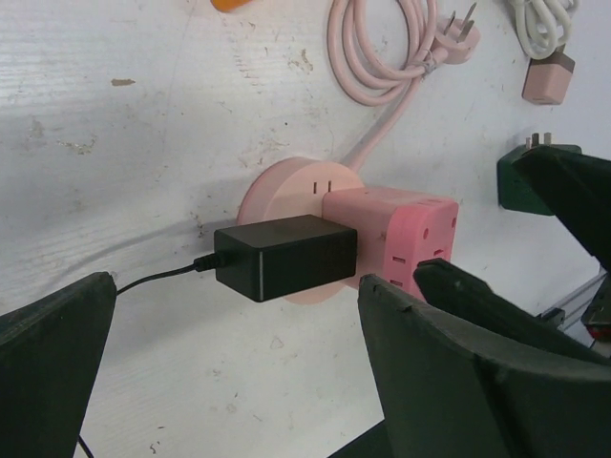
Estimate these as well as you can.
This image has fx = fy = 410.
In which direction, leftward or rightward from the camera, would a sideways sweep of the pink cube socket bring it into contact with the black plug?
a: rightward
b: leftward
b

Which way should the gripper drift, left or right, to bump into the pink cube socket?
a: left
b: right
b

